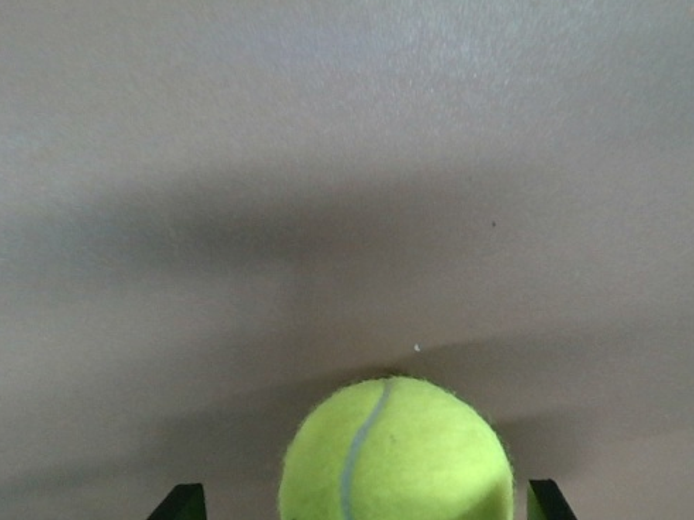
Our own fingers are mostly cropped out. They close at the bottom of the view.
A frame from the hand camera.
[INFO] the tennis ball at (397, 499) horizontal offset from tool tip: 0.9 cm right.
[INFO] distance from camera to the tennis ball at (397, 499): 13.6 cm.
